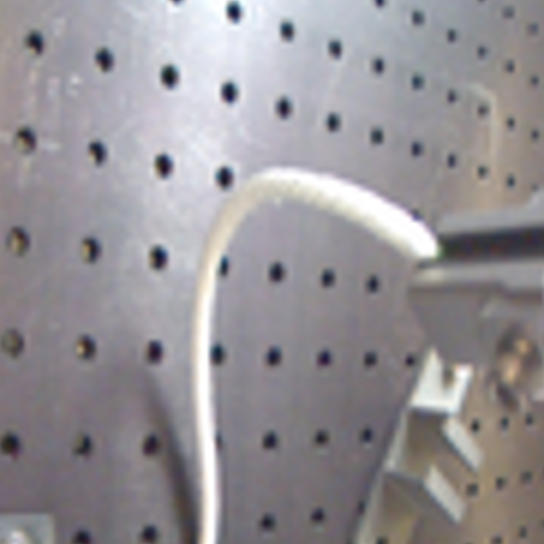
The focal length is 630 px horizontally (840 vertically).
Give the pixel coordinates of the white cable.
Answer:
[206,313]

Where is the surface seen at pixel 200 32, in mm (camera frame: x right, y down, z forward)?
(-27, -67, 228)

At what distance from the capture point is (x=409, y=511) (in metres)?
0.277

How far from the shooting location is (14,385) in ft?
0.626

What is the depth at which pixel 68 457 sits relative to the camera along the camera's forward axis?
20.0cm

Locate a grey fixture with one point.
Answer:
(421, 463)

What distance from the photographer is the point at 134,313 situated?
0.214 meters

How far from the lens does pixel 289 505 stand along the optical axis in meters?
0.246

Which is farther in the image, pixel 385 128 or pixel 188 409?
pixel 385 128

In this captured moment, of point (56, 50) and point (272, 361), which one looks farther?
point (272, 361)

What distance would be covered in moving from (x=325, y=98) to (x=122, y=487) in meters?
0.142

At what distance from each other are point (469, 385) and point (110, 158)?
0.642ft

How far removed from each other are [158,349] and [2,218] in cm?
6.6

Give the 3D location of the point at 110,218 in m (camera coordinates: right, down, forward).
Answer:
(-0.055, -0.014, 0.210)

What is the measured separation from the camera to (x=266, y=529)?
244mm

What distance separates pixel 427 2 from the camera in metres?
0.294

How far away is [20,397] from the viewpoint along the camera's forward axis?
0.192 meters

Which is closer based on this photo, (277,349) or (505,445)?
(277,349)

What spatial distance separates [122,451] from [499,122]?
0.234 meters
